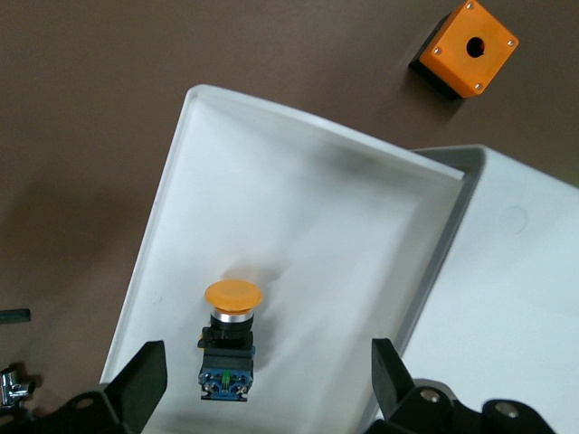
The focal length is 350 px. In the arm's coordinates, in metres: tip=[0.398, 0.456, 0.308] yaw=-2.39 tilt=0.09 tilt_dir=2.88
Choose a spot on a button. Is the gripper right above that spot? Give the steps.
Button: at (226, 339)
Spot straight below the gripper: (269, 277)
Offset right in the picture ~ -0.029 m
Offset up in the picture ~ -0.032 m
Picture right, in the arm's axes = (cos(yaw), sin(yaw)) = (cos(-2.39), sin(-2.39)) = (-0.731, -0.683)
Picture up, in the arm's axes = (-sin(yaw), cos(yaw)) = (0.683, -0.731)
Move = offset right * picture right + offset up * picture up = -0.029 * (-0.731, -0.683) + (-0.032) * (0.683, -0.731) = (-0.001, 0.043) m
New position = tip + move = (0.398, 0.456) + (-0.001, 0.043) = (0.397, 0.499) m
Length of the move = sqrt((-0.001)**2 + 0.043**2) = 0.043 m
Lined up (within 0.02 m)? 0.043 >= 0.02, so no
